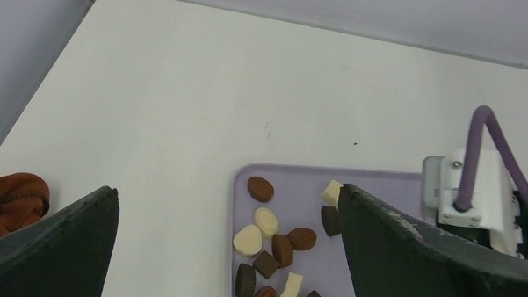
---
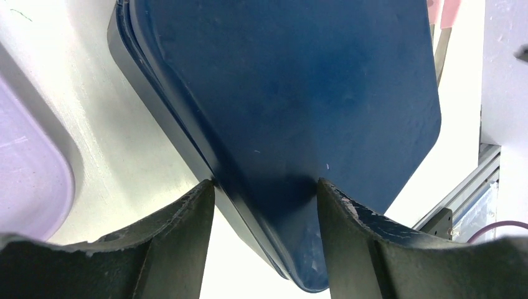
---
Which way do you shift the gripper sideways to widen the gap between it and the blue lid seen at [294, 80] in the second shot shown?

left

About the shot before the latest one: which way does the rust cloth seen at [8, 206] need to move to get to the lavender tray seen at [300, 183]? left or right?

right

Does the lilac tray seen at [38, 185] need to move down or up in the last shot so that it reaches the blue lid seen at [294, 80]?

up

